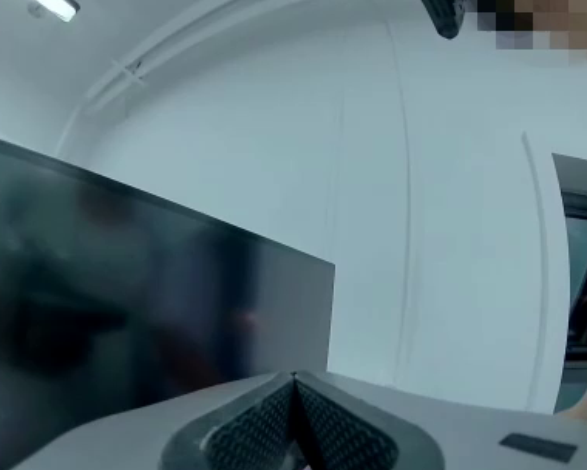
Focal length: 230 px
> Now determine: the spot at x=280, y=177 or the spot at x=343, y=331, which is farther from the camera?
The spot at x=280, y=177
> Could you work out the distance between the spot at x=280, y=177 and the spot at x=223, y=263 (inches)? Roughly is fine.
39in
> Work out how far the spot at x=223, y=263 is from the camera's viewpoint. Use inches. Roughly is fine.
8in
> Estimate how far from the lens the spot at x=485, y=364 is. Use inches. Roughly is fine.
24in
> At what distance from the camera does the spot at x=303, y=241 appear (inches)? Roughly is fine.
40in
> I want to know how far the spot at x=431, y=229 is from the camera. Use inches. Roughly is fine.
32in
